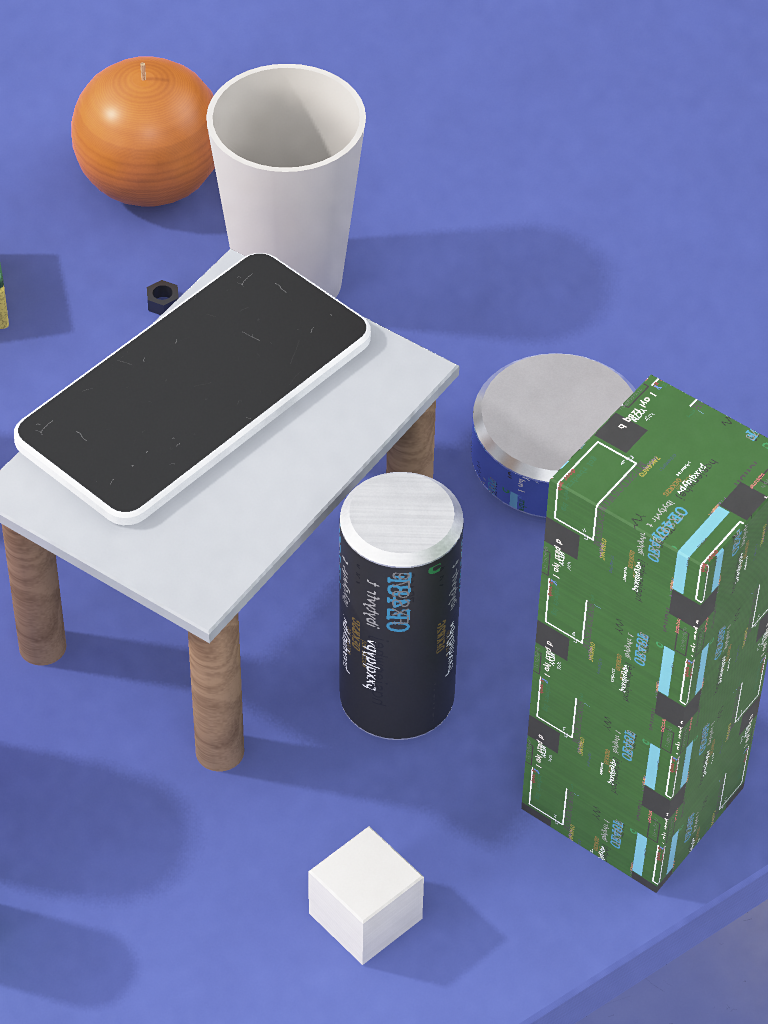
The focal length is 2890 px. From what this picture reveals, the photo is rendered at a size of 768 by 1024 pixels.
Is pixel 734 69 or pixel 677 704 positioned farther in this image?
pixel 734 69

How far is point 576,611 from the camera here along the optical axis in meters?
1.171

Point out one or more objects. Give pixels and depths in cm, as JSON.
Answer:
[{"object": "nut", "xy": [161, 291], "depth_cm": 150.0}, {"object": "box", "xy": [650, 632], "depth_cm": 114.7}]

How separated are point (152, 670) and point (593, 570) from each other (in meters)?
0.283

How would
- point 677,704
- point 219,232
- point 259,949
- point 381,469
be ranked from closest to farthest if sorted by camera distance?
point 677,704
point 259,949
point 381,469
point 219,232

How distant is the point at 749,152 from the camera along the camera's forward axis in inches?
62.15

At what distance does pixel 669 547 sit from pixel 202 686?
25.5 centimetres

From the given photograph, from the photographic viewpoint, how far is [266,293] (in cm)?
132.9

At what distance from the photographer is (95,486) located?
49.33 inches

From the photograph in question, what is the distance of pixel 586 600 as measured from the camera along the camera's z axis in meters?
1.161

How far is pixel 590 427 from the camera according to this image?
4.596 ft

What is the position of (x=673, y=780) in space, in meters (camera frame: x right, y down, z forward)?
(0.121, 0.112, 1.204)

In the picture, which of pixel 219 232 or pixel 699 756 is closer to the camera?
pixel 699 756

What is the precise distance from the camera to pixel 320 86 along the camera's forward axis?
1.450 meters

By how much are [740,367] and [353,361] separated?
254 mm

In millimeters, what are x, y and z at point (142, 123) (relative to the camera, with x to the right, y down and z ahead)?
(-125, -200, 1490)

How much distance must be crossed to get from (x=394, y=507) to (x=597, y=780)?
0.146 metres

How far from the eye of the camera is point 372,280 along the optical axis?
4.962 feet
